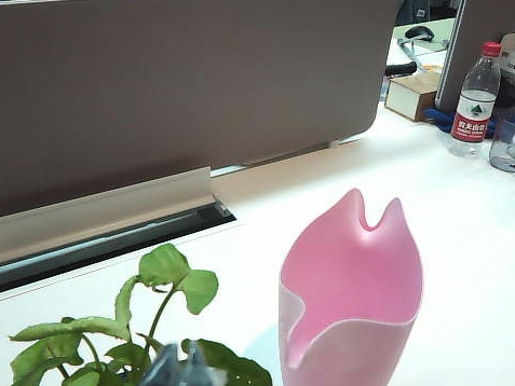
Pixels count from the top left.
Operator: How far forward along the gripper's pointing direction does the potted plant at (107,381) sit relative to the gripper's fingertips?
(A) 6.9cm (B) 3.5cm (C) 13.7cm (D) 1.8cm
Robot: (C)
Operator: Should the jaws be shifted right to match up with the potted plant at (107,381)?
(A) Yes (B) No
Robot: (B)
